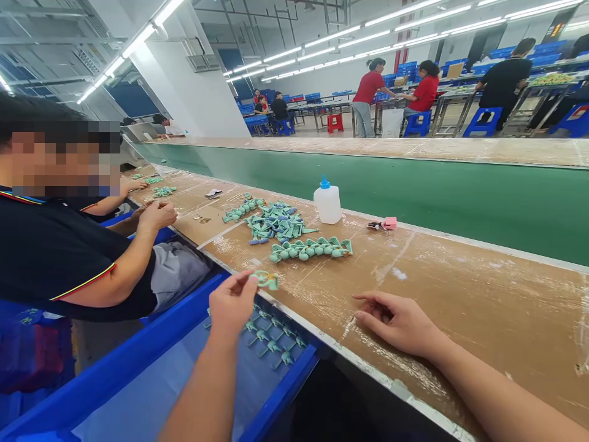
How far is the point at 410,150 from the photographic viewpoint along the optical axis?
1013mm

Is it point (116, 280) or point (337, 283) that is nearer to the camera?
point (337, 283)

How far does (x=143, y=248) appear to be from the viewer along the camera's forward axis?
60.0 centimetres

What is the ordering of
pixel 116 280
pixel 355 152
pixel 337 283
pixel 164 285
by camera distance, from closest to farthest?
pixel 337 283, pixel 116 280, pixel 164 285, pixel 355 152

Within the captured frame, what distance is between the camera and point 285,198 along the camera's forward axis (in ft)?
2.758

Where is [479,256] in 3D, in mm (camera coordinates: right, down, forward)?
(419, 107, 399)

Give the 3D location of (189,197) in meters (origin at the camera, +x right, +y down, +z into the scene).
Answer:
(-0.558, -0.167, 1.080)

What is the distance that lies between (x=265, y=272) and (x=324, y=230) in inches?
10.25

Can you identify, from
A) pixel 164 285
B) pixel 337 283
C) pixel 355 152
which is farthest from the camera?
pixel 355 152

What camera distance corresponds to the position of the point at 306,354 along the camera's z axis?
41.0 centimetres

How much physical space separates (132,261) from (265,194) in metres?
0.556

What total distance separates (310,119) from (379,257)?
6292 millimetres

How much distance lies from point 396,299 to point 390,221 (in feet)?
0.954

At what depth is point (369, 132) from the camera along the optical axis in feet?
10.202

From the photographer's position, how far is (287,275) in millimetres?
483

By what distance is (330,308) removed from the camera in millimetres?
384

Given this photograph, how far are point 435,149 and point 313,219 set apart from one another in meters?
0.887

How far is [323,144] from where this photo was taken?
139.5cm

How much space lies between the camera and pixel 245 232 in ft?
2.259

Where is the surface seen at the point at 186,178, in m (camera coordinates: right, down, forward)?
(-0.760, -0.401, 1.433)

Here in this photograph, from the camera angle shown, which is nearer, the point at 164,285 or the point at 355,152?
the point at 164,285

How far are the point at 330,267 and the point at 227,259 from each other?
31.6cm
